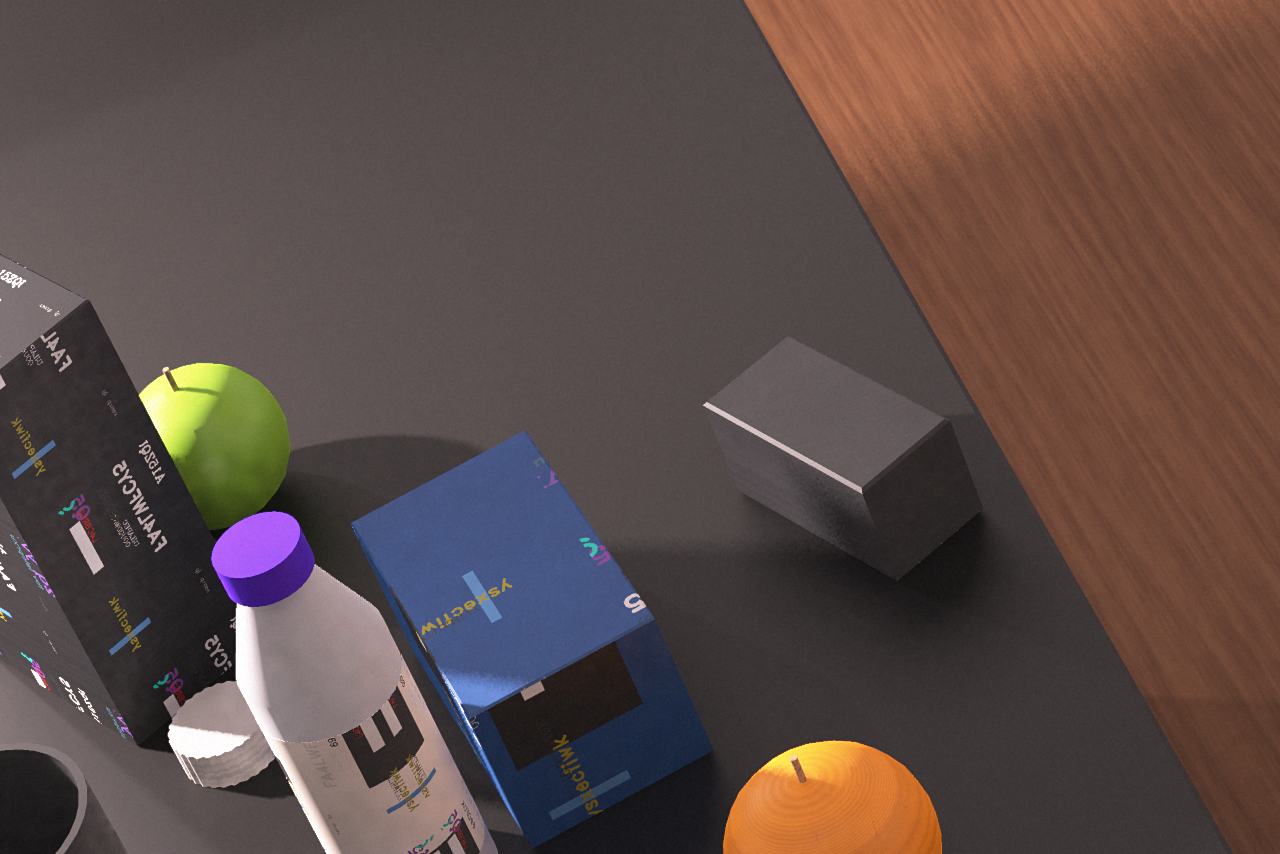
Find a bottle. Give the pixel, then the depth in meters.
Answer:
(340,703), 1.500 meters

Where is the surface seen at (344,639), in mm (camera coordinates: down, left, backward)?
(68, 94, -1497)

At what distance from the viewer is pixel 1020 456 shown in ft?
8.95

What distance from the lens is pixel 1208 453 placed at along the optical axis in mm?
2677

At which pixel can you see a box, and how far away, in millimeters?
[532,638], 1559 millimeters

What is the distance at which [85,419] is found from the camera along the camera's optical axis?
162.3 cm

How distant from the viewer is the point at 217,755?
164.4 cm

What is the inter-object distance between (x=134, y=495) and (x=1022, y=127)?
139.7 centimetres

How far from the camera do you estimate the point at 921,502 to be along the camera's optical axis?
161.3cm

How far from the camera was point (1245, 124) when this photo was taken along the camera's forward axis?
9.490 ft

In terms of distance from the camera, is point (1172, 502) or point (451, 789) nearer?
point (451, 789)

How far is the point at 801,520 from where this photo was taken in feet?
5.42

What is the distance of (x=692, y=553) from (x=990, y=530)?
111 mm

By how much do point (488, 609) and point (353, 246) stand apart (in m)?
0.33

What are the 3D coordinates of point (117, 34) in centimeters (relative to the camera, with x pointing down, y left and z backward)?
(-17.2, 22.8, -205.5)

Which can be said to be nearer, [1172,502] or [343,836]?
[343,836]

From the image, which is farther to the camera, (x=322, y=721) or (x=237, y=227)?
(x=237, y=227)

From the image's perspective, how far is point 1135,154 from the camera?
9.533ft

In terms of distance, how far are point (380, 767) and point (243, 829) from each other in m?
0.13
